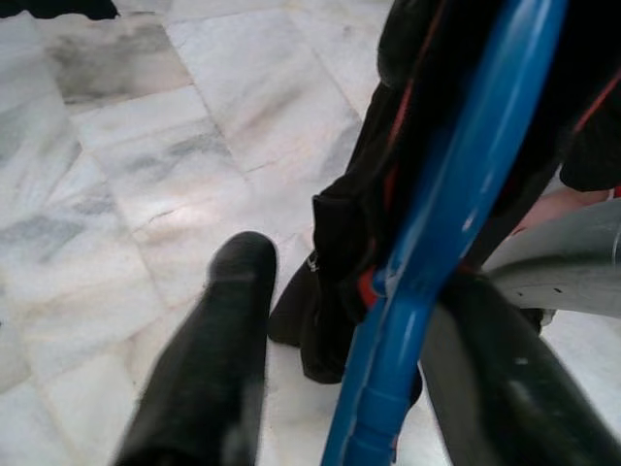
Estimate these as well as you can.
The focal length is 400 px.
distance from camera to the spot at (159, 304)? Around 79.8 centimeters.
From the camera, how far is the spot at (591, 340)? I'd estimate 77.8 centimeters.
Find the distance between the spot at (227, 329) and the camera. Somewhere near 7.0 centimeters.
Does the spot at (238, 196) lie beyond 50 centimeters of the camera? yep
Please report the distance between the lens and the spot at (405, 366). Roughly 7.9 centimeters from the viewpoint.
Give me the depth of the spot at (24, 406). It's roughly 73.1 centimeters from the lens.
